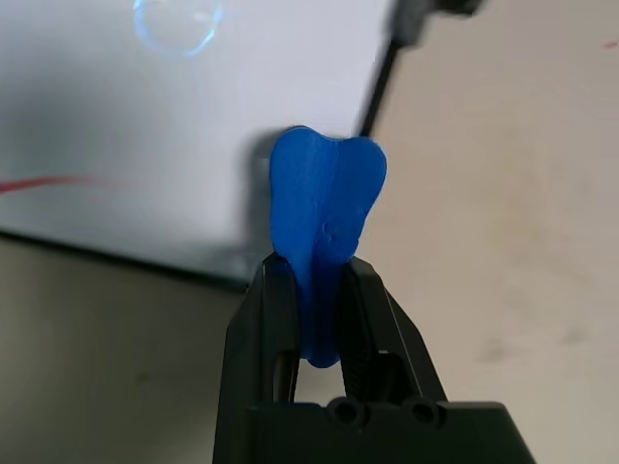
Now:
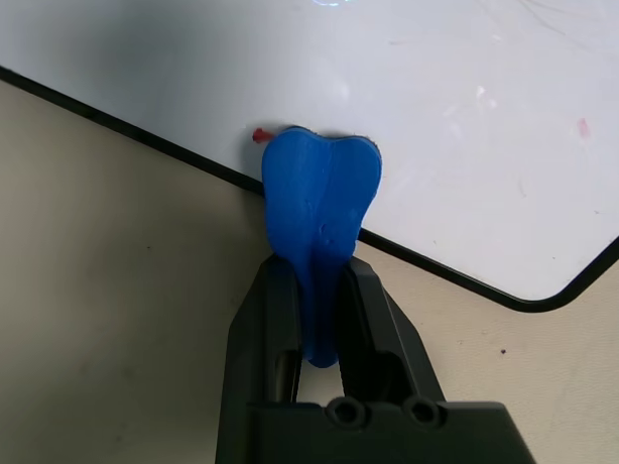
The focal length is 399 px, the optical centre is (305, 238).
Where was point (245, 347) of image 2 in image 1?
on the gripper
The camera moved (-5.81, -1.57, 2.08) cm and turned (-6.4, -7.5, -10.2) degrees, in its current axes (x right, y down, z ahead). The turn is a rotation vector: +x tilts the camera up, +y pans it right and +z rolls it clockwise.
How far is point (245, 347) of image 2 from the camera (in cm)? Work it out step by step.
In image 1: it moves with the camera, so can't triangulate
Depth by eye ≈ 8.8 cm
